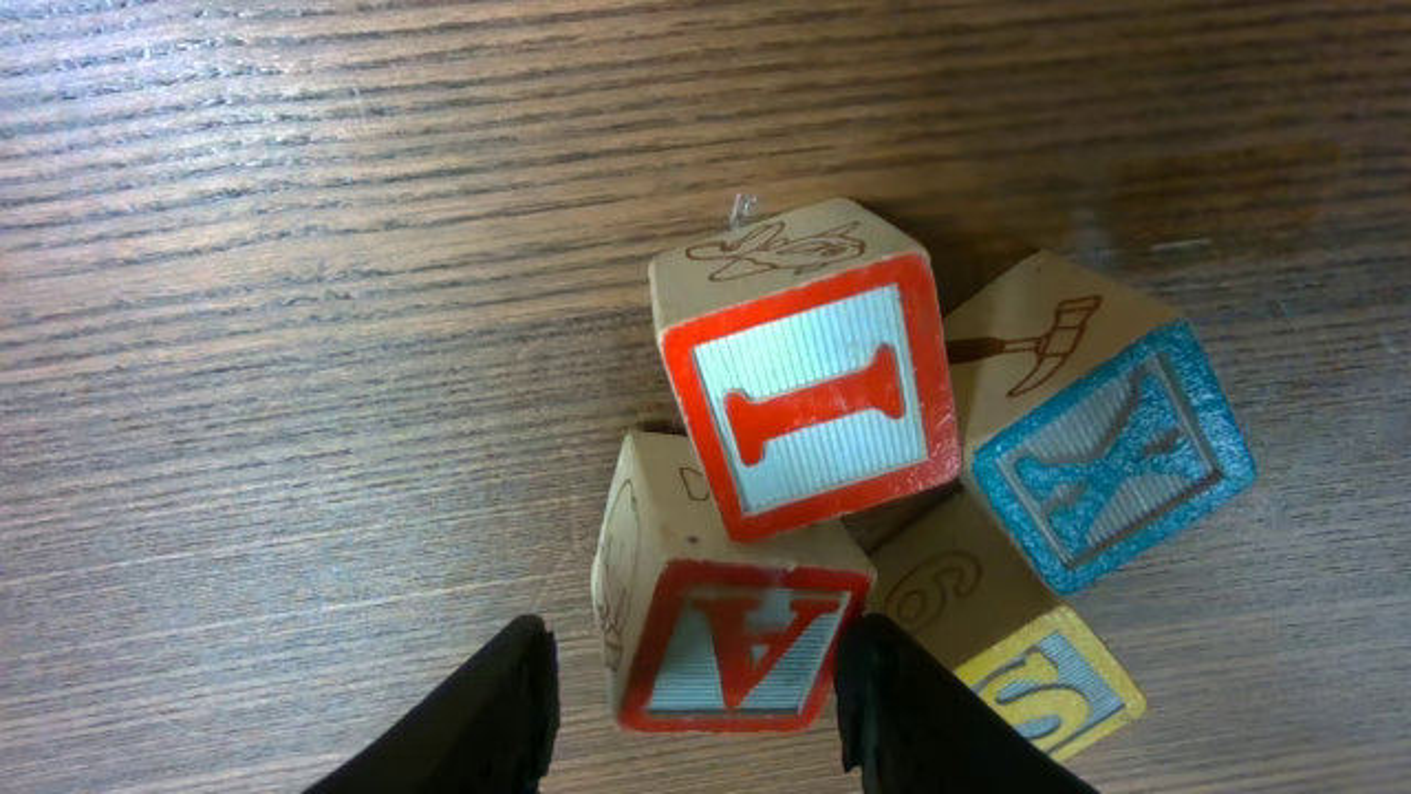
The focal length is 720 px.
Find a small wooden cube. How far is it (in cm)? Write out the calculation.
Pixel: (796, 307)
Edge pixels: (680, 402), (941, 328)
Size in the image = sqrt((941 - 680)^2 + (402 - 328)^2) = 271 px
True size: about 2.9 cm
Depth = focal length * true size / size in the image = 720 * 2.9 / 271 = 7.7 cm
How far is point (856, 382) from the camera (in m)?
0.08
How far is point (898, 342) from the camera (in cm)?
7.8
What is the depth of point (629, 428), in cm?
11.3
